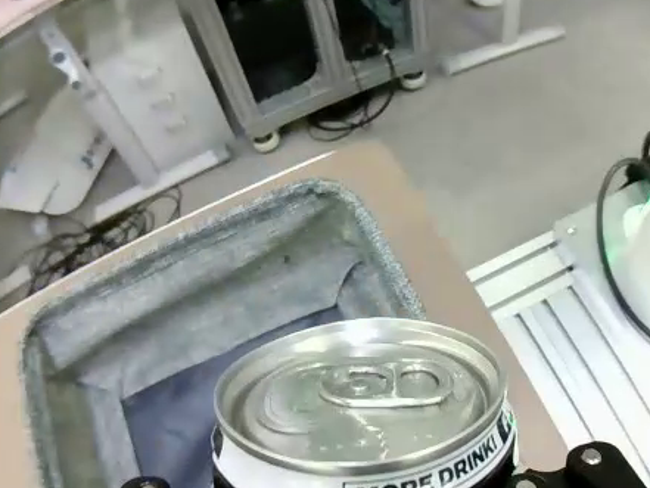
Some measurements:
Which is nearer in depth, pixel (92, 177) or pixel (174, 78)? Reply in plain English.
From the camera's viewpoint, the closer of pixel (92, 177) and pixel (174, 78) is pixel (174, 78).

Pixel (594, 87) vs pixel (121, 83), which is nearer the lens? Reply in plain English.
Of pixel (594, 87) and pixel (121, 83), the camera is closer to pixel (121, 83).

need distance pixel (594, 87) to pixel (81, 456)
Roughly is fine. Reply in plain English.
As the crow flies, pixel (594, 87) to pixel (81, 456) is 1.7 m.

